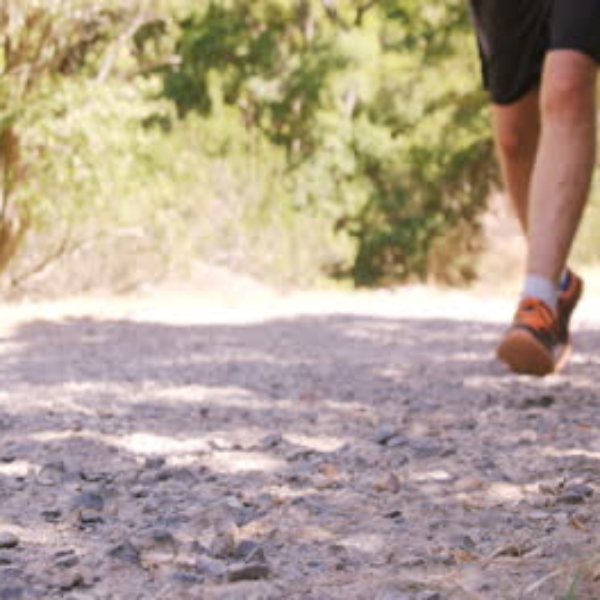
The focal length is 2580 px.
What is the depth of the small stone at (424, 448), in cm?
470.1
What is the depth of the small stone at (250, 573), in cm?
407.0
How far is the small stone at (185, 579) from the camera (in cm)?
407.2
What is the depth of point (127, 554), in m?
4.144
